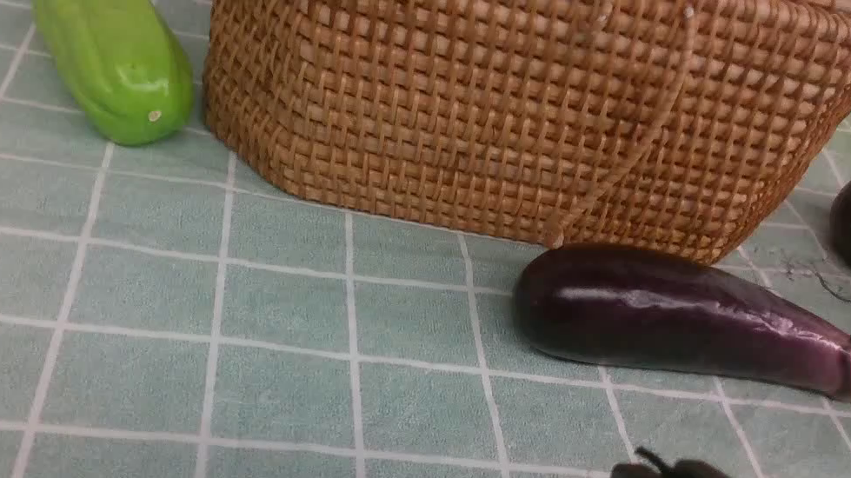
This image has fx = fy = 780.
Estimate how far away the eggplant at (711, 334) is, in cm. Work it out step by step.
Actual size ≈ 4.0 cm
Endpoints: (705, 374), (722, 270)
Size in pixels = √((722 - 705)² + (374 - 270)²) = 105 px
Depth = focal length × actual size / size in pixels = 780 × 4.0 / 105 = 29.7 cm
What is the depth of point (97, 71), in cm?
31.1
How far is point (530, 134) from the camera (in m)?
0.300
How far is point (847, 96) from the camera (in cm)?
29.0
